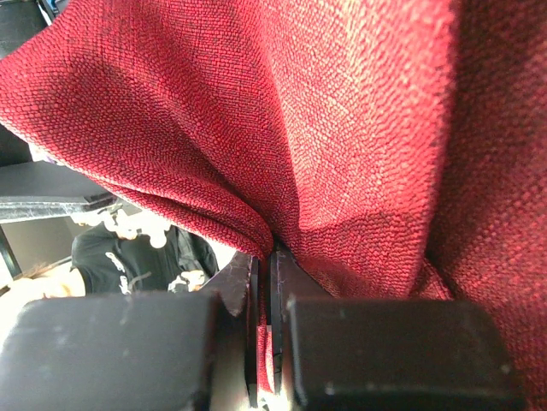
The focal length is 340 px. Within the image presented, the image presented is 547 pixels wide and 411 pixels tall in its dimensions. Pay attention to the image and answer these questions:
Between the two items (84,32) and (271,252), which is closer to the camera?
(84,32)

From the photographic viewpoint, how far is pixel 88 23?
0.089 m

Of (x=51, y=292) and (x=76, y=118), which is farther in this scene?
(x=51, y=292)

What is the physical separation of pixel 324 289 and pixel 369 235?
0.059ft

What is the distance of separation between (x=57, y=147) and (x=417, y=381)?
0.097m

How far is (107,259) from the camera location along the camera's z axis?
34.10 inches

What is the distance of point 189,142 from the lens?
0.351ft

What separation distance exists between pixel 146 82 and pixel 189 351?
0.080 meters

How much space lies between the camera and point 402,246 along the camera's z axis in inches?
2.95

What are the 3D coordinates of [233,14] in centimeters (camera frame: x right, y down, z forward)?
(-1.2, -5.4, 9.5)

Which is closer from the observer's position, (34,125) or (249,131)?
(34,125)

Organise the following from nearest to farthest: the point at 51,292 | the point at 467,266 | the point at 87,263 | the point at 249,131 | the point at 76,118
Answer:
the point at 467,266 < the point at 76,118 < the point at 249,131 < the point at 51,292 < the point at 87,263

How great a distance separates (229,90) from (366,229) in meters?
0.060

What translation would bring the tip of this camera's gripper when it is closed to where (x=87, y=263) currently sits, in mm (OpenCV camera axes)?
(-466, 128, 682)

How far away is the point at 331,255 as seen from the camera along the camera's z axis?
0.101 metres

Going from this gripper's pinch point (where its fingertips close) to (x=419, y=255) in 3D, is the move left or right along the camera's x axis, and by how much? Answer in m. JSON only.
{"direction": "right", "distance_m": 0.034}

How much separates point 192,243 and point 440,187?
3.430ft

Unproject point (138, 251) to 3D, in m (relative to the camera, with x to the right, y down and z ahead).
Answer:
(-0.381, 0.129, 0.935)

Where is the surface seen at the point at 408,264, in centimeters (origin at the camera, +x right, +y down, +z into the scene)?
(3.1, 1.3, 7.6)

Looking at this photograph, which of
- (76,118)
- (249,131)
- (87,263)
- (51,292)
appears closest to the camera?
(76,118)

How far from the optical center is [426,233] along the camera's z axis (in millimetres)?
69

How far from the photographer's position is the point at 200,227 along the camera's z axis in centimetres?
11.3

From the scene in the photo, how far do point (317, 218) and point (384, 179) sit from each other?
33 millimetres

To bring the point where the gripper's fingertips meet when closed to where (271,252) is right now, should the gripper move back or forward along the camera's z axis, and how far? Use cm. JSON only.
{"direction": "back", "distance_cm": 2.7}

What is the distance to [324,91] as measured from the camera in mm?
82

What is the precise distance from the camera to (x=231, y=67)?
0.101 m

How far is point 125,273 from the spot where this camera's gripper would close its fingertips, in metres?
0.848
